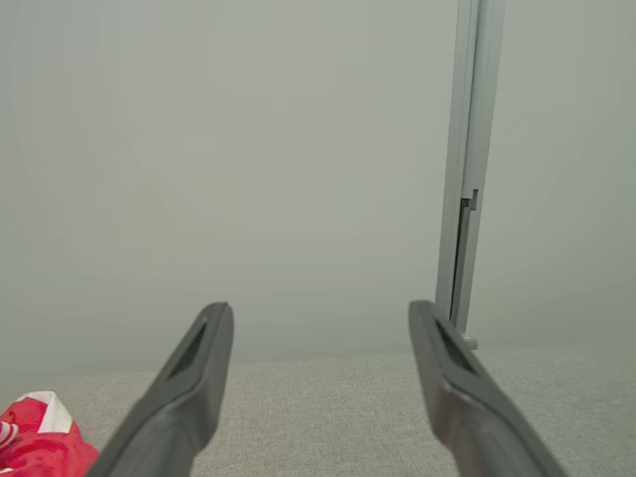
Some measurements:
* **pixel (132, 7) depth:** 0.623 m
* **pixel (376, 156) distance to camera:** 0.697 m
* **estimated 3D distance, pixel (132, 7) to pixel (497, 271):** 0.685 m
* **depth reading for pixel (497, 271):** 0.770 m
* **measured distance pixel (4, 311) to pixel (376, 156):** 0.633 m
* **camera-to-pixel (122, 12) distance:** 0.623 m
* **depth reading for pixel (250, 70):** 0.655 m
